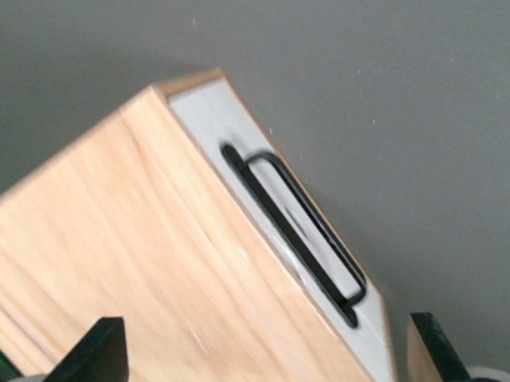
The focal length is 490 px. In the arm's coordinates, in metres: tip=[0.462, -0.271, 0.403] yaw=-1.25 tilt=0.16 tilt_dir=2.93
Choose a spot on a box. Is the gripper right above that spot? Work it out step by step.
Box: pixel (146, 308)
Where the gripper would land: (319, 137)
Error right in the picture ≈ -0.136 m
Error up in the picture ≈ -0.104 m
Picture right, in the arm's axes = (cos(yaw), sin(yaw)) = (cos(-1.25), sin(-1.25)) = (0.315, -0.949)
Picture up, in the arm's axes = (-sin(yaw), cos(yaw)) = (0.949, 0.315)
Move = error right × picture right + error up × picture up = -0.136 × (0.315, -0.949) + (-0.104) × (0.949, 0.315) = (-0.142, 0.096) m
New position = tip + move = (0.462, -0.271) + (-0.142, 0.096) = (0.320, -0.175) m
Distance to move = √((-0.142)² + 0.096²) = 0.171 m
Lined up (within 0.02 m)? 0.171 ≥ 0.02, so no
